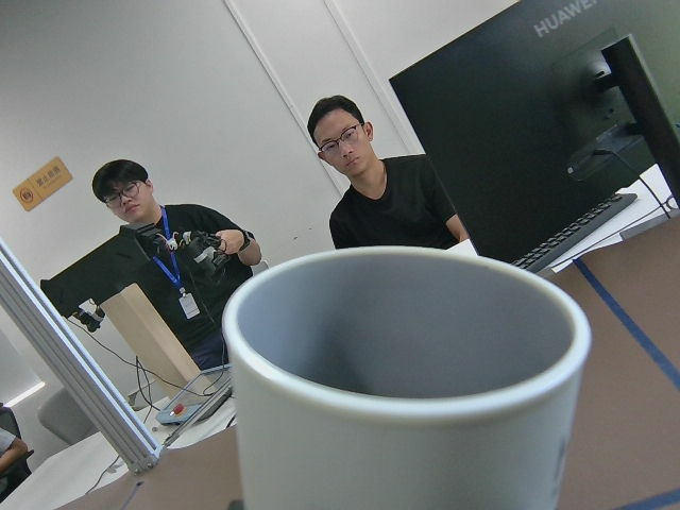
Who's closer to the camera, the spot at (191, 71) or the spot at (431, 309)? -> Between the spot at (191, 71) and the spot at (431, 309), the one that comes first in depth is the spot at (431, 309).
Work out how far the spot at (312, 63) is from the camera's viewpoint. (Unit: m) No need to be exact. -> The camera's distance to the spot at (312, 63) comes out to 2.5 m.
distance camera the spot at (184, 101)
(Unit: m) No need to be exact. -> The spot at (184, 101) lies at roughly 2.6 m from the camera.
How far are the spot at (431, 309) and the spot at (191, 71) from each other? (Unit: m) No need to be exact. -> From the spot at (431, 309) to the spot at (191, 71) it is 2.8 m.
